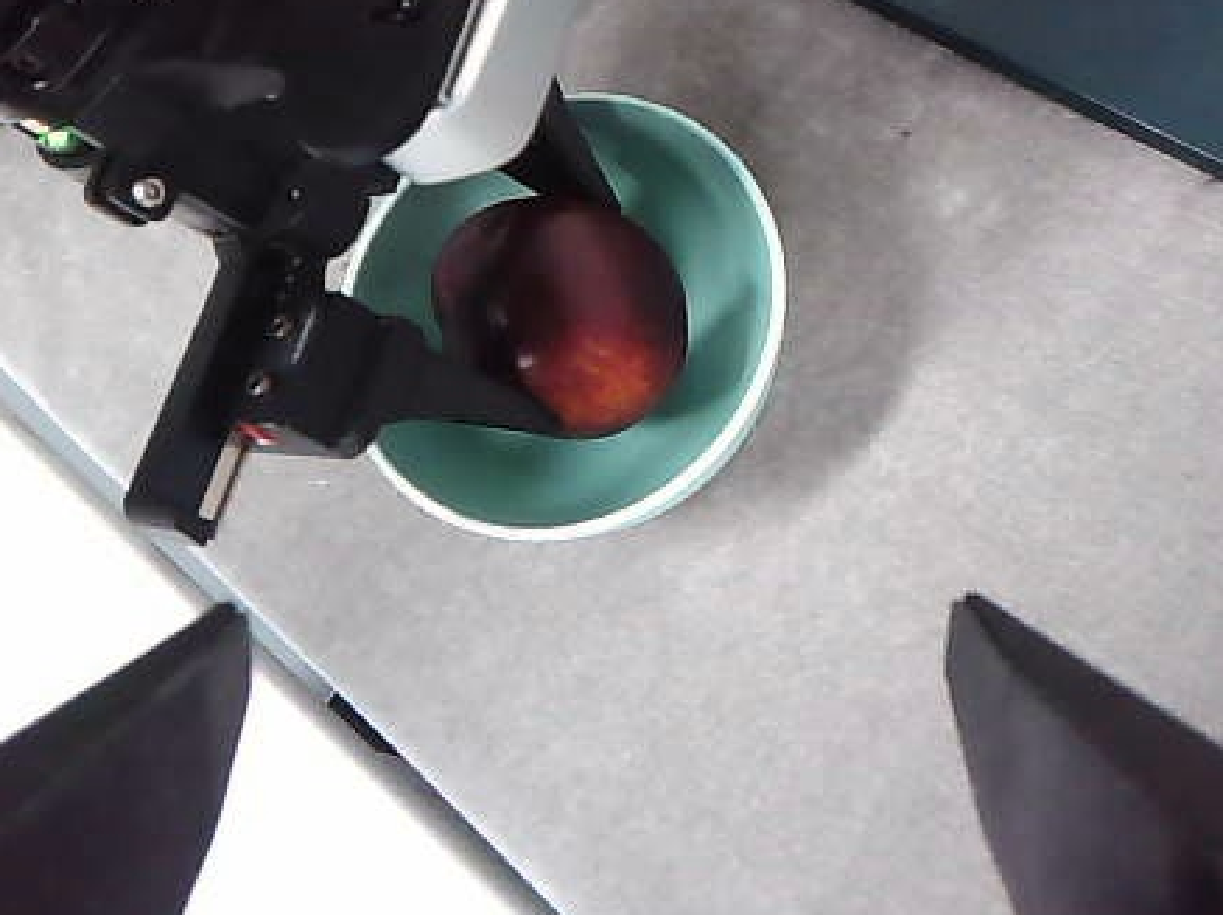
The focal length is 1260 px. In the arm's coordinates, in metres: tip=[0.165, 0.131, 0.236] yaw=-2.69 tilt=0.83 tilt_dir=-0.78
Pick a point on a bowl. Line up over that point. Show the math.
Bowl: pixel (740, 384)
Spot straight below the gripper: (892, 779)
Offset right in the image ~ -0.026 m
Offset up in the image ~ 0.094 m
Image right, in the arm's axes = (cos(yaw), sin(yaw)) = (cos(-2.69), sin(-2.69)) = (-0.900, -0.436)
Image up, in the arm's axes = (-sin(yaw), cos(yaw)) = (0.436, -0.900)
Move = offset right * image right + offset up * image up = -0.026 * (-0.900, -0.436) + 0.094 * (0.436, -0.900) = (0.064, -0.073) m
Target = tip + move = (0.165, 0.131) + (0.064, -0.073) = (0.229, 0.058) m
Length of the move = sqrt(0.064**2 + (-0.073)**2) = 0.097 m
Lined up before moving (within 0.02 m)? 0.097 >= 0.02, so no
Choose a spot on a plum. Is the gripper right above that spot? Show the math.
Plum: pixel (572, 309)
Spot straight below the gripper: (892, 779)
Offset right in the image ~ -0.051 m
Offset up in the image ~ 0.095 m
Image right, in the arm's axes = (cos(yaw), sin(yaw)) = (cos(-2.69), sin(-2.69)) = (-0.900, -0.436)
Image up, in the arm's axes = (-sin(yaw), cos(yaw)) = (0.436, -0.900)
Move = offset right * image right + offset up * image up = -0.051 * (-0.900, -0.436) + 0.095 * (0.436, -0.900) = (0.087, -0.063) m
Target = tip + move = (0.165, 0.131) + (0.087, -0.063) = (0.252, 0.068) m
Length of the move = sqrt(0.087**2 + (-0.063)**2) = 0.107 m
Lined up (within 0.02 m)? 0.107 >= 0.02, so no
